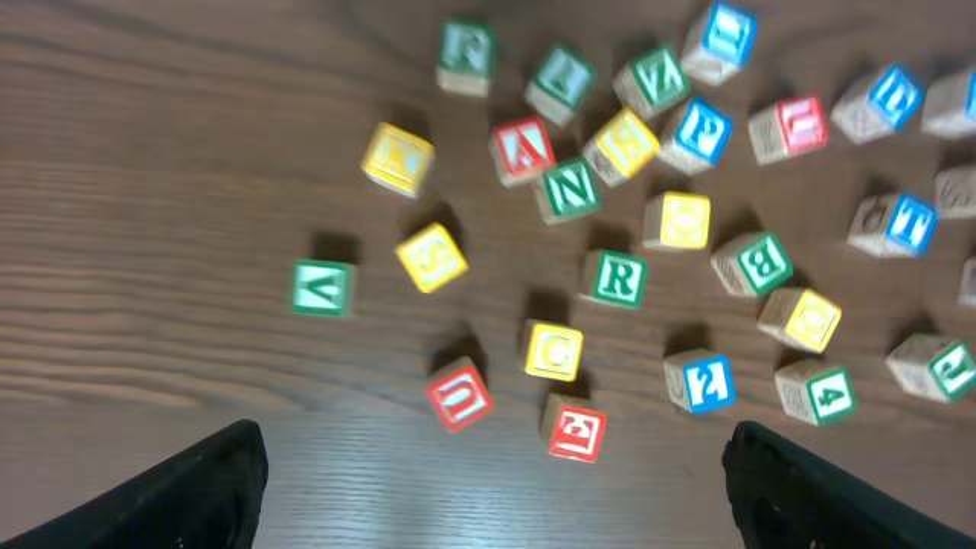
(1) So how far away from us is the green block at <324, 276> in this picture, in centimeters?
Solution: Roughly 27.7 cm.
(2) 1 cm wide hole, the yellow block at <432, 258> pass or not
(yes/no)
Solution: no
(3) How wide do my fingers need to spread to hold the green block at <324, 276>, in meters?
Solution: It's about 0.033 m across.
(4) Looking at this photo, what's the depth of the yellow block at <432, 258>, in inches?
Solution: I'd say 11.2 in.
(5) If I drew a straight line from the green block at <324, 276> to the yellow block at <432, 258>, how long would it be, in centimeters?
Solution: 6.1 cm or so.
